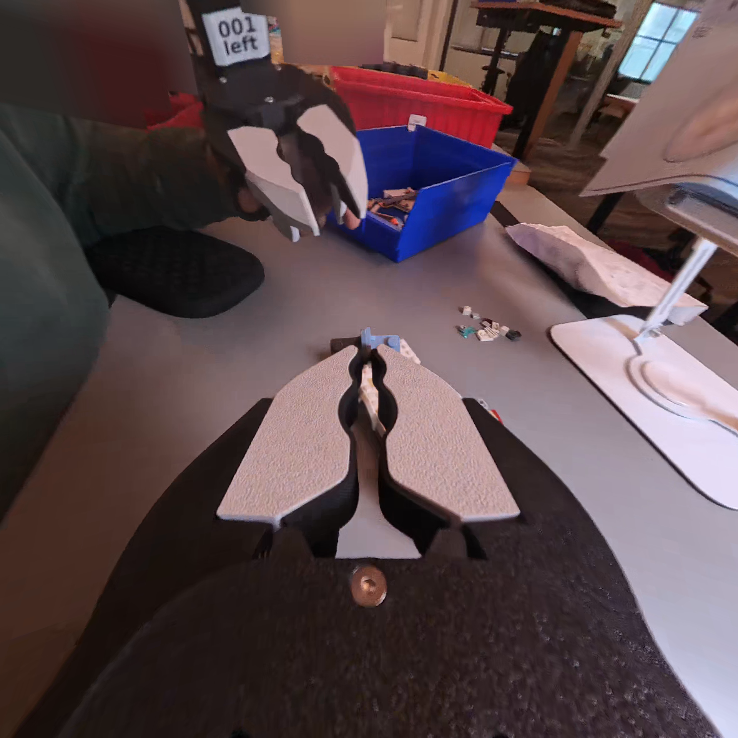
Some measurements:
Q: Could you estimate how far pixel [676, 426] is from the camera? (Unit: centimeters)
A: 29.9 cm.
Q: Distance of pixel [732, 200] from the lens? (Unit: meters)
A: 0.227 m.
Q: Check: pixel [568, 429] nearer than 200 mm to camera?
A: No.
